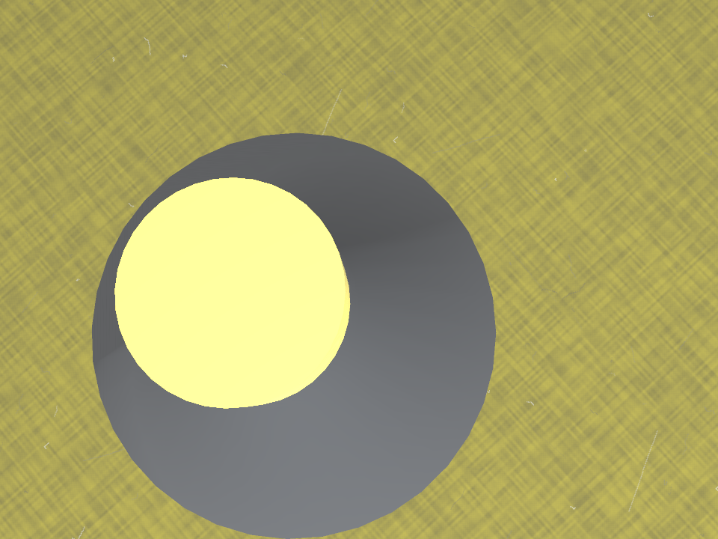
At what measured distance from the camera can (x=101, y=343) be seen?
184mm

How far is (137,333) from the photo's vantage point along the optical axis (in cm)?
11.5

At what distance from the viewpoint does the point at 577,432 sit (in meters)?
0.42

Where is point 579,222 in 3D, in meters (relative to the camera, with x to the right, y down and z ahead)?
(0.106, -0.023, 0.428)

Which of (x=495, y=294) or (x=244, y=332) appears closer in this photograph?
(x=244, y=332)

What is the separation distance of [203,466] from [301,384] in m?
0.06

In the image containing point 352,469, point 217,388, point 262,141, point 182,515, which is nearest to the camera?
point 217,388

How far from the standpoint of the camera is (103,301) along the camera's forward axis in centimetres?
18.6

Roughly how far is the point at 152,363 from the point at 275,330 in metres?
0.02

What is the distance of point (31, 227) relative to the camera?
43.6 cm

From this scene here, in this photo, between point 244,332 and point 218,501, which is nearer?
point 244,332

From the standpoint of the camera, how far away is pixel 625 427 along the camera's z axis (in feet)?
1.36

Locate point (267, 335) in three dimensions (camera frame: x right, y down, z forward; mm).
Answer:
(-12, 9, 114)

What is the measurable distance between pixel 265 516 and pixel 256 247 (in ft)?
0.26

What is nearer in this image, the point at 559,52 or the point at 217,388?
the point at 217,388

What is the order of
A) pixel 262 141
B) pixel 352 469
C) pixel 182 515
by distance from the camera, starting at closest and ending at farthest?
pixel 352 469 → pixel 262 141 → pixel 182 515

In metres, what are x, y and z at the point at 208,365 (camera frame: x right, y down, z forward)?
(-0.019, 0.012, 0.114)

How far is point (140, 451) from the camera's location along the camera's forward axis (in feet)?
0.60

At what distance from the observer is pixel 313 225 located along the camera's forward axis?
0.380 feet

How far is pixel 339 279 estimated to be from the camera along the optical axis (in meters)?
0.12

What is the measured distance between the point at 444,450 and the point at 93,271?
29.2 centimetres

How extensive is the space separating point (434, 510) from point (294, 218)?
323 mm

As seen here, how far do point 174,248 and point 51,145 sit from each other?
0.35m
